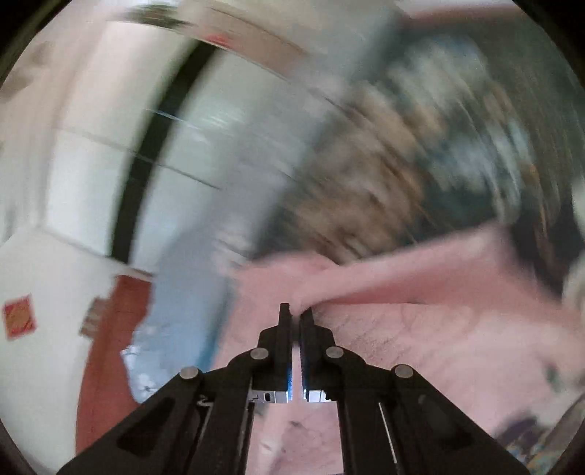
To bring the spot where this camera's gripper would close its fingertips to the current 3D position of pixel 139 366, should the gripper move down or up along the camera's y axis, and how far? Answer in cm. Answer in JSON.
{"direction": "down", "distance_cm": 58.1}

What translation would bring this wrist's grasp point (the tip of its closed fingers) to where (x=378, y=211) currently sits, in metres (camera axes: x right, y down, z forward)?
(0.111, -0.088, 0.140)

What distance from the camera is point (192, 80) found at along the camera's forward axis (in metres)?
1.163

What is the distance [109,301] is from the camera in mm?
1287

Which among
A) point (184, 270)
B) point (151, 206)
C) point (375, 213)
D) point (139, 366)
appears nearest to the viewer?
point (375, 213)

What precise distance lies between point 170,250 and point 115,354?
89.9 centimetres

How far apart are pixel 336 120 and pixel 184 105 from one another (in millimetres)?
1438

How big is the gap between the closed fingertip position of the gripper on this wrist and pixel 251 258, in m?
0.458

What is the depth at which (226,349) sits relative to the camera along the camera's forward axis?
1.649 feet

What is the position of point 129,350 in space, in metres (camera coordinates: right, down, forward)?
(-0.930, 0.574, 0.947)

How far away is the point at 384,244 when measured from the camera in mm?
246

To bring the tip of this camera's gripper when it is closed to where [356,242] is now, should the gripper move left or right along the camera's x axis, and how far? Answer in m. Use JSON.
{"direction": "right", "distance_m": 0.085}

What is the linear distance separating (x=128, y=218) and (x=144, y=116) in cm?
88.3

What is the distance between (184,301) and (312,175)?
38.42 inches

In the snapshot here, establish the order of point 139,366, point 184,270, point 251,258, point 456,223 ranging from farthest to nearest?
point 184,270, point 139,366, point 251,258, point 456,223

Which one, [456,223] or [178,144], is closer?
[456,223]

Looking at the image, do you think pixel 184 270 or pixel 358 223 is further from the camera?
pixel 184 270

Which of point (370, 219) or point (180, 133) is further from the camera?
point (180, 133)

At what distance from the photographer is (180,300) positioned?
3.679ft

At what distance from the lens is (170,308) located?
109.7 centimetres

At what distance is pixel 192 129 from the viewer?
1.383m

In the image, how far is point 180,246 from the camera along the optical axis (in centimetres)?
152.2

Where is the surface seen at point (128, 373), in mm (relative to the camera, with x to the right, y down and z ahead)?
(-1002, 751, 949)

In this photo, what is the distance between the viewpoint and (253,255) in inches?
22.50

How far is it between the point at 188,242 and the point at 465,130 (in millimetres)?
1663

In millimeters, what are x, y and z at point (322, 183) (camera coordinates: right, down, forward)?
(60, -130, 413)

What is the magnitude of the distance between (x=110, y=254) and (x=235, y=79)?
193.1 centimetres
